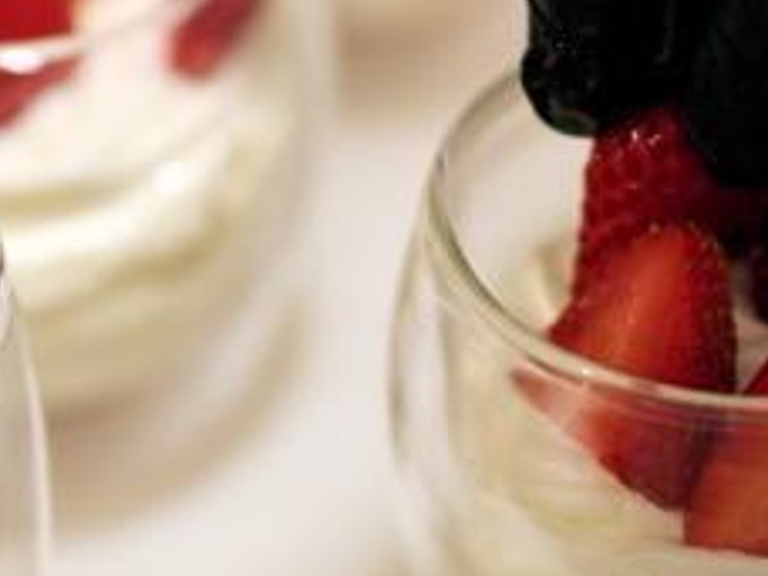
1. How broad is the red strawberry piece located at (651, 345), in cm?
2.3 centimetres
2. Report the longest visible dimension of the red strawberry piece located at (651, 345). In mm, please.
32 millimetres
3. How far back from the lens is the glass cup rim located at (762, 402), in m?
0.587 metres
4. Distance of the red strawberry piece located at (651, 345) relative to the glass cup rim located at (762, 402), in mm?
23 millimetres
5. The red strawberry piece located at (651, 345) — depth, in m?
0.606 metres
